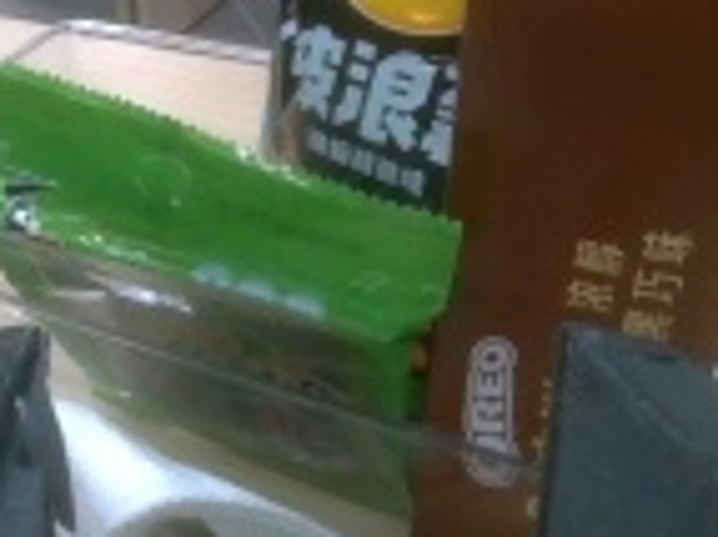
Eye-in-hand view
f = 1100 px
closer one? the green packet at (193, 263) / point (112, 52)
Return JSON.
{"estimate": "green packet at (193, 263)"}
what depth is point (394, 378) at
I need it in centimetres. Return JSON.
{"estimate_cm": 22.3}
Need depth of the brown box at (630, 183) from the camera. I need it in centimetres. Return JSON.
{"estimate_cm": 19.5}
What's the distance from my viewpoint to point (163, 168)? I need it in centimetres. Return JSON.
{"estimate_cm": 21.0}
